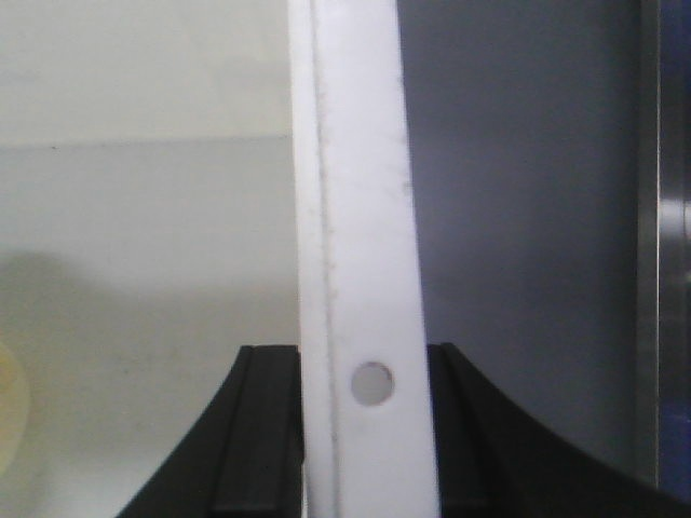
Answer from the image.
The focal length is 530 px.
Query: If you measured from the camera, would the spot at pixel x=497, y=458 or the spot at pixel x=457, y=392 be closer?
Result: The spot at pixel x=497, y=458
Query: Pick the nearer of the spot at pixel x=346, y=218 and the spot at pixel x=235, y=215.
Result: The spot at pixel x=346, y=218
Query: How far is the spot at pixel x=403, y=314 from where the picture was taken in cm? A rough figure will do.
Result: Approximately 9cm
